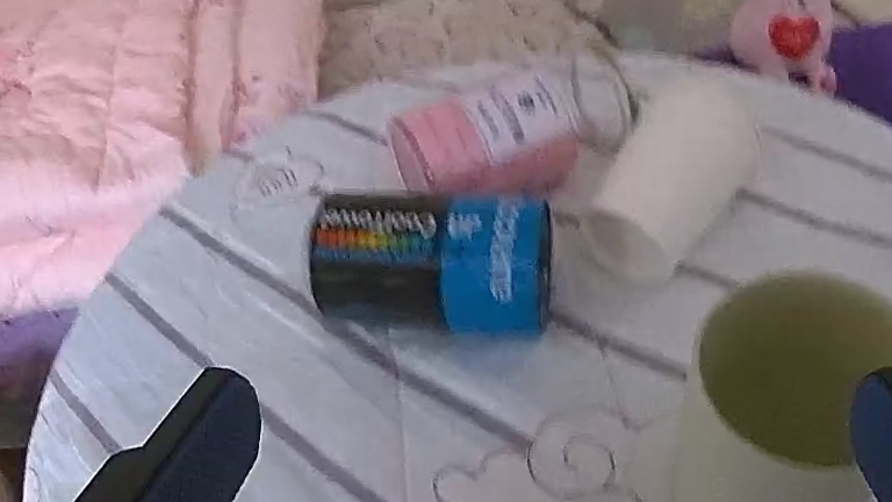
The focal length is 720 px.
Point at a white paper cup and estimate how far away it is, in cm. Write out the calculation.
Pixel: (691, 155)
Opposite edges: (600, 261), (736, 95)
Span in the image = √((736 - 600)² + (261 - 95)²) = 215 px
Actual span ≈ 11.1 cm
Depth = focal length · actual span / span in the image = 720 · 11.1 / 215 = 37.2 cm
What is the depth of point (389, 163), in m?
0.438
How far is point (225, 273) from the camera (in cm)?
37.2
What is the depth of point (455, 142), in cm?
36.1
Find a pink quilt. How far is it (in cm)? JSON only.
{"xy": [52, 113], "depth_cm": 83.7}
